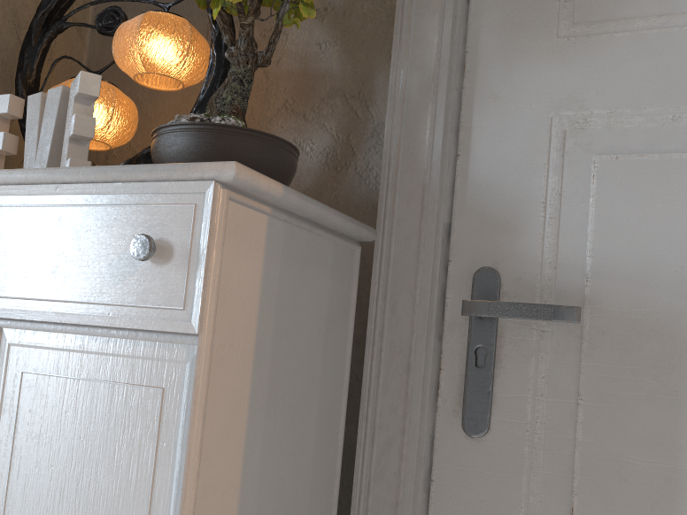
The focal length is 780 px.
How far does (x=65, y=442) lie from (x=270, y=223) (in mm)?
326

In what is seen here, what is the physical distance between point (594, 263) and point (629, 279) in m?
0.05

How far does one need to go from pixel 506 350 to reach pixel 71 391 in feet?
1.80

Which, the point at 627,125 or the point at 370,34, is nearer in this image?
the point at 627,125

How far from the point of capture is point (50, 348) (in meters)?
0.87

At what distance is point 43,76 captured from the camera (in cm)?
141

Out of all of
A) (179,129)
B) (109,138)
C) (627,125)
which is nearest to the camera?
(179,129)

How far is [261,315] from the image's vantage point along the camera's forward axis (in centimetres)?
87

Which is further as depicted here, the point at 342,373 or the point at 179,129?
the point at 342,373

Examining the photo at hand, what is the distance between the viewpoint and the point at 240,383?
0.83 m

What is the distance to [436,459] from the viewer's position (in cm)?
106

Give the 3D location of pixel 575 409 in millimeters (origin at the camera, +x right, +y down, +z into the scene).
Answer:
(296, 194, 996)

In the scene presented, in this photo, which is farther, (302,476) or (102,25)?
(102,25)

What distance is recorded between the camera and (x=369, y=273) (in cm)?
117

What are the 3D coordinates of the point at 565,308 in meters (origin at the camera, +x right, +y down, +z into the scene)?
(0.28, 0.06, 0.98)

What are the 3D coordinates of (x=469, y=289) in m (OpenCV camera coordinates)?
(0.17, 0.04, 1.08)

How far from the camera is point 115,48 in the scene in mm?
1177

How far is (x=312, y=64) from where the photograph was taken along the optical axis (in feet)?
4.18

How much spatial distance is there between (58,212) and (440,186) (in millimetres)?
503

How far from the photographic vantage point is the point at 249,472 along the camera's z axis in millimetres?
853

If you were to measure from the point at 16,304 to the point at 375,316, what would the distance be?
46 centimetres

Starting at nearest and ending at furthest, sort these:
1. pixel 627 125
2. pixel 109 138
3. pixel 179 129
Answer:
1. pixel 179 129
2. pixel 627 125
3. pixel 109 138

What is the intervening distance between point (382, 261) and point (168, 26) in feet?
1.51
